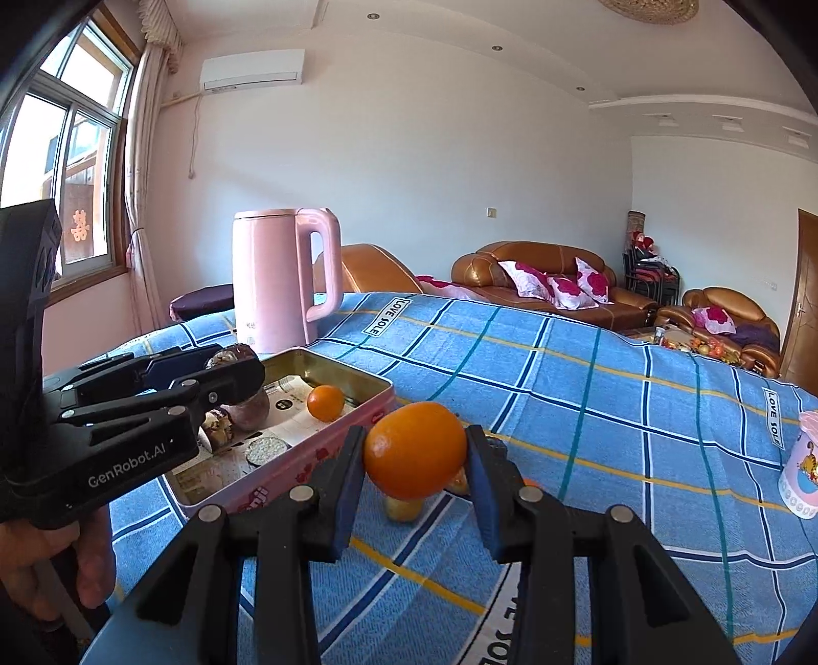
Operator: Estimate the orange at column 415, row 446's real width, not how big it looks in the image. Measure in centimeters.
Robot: 3.7 cm
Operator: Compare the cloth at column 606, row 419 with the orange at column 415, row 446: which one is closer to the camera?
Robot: The orange
